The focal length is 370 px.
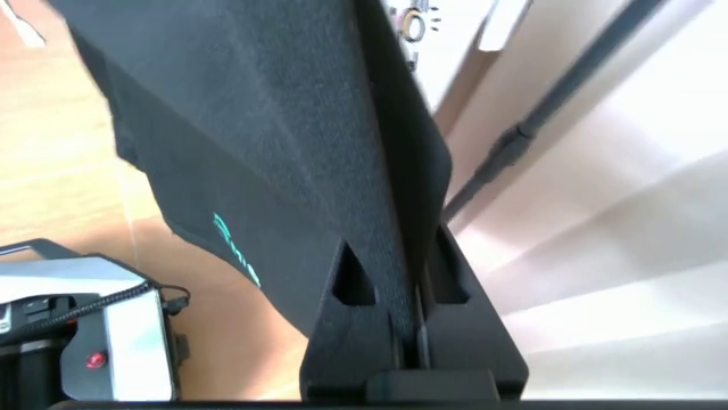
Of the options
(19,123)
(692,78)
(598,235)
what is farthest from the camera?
(19,123)

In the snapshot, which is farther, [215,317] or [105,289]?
[215,317]

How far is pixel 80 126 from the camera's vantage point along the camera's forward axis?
1.14 m

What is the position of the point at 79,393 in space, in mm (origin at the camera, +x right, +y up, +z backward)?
(-526, -340, -674)

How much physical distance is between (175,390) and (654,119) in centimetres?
91.6

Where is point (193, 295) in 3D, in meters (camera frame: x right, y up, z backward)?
(-0.467, -0.239, -1.015)

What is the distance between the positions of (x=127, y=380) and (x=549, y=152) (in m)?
0.90

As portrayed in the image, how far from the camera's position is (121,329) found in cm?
73.8

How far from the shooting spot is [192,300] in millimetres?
1011

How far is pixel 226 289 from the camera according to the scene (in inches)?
40.89

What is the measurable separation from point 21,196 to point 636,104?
1.44m

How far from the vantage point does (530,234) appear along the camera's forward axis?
76.0 centimetres

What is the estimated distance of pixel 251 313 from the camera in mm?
1027

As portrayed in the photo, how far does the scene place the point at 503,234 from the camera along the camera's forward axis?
32.70 inches

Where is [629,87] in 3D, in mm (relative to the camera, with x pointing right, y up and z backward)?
(358, 164, -488)

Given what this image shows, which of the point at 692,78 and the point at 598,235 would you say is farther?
the point at 598,235

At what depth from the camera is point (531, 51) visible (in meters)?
0.63

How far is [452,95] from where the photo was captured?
858 mm

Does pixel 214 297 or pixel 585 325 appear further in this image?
pixel 214 297

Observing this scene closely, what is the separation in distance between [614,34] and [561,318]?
1.909ft

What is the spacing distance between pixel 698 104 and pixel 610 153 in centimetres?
12.6

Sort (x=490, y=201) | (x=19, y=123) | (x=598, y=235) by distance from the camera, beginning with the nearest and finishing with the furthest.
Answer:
(x=598, y=235)
(x=490, y=201)
(x=19, y=123)

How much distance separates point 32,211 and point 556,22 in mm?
1335
